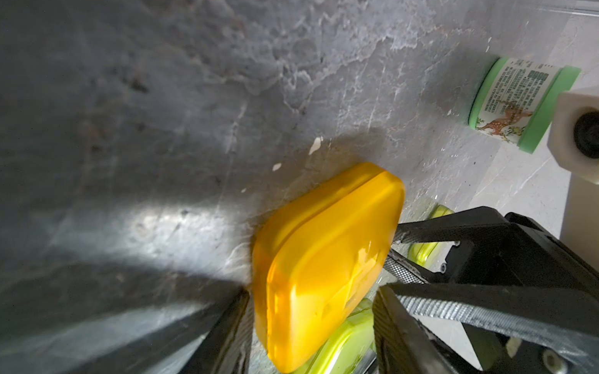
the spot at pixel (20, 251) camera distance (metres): 0.046
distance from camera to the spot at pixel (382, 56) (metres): 0.087
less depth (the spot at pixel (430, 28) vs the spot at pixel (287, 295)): spot at pixel (287, 295)
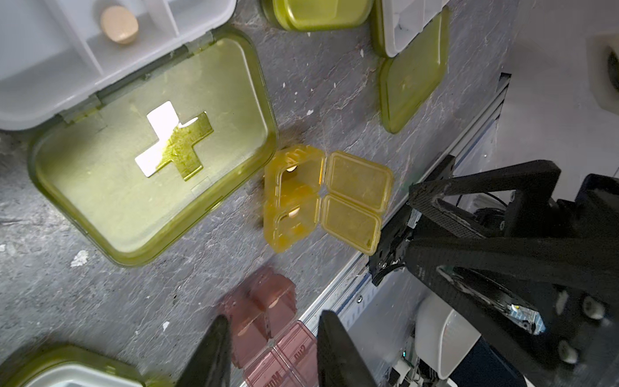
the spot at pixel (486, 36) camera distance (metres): 0.386
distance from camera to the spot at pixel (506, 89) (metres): 0.559
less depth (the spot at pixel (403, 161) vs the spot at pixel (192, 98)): spot at pixel (192, 98)
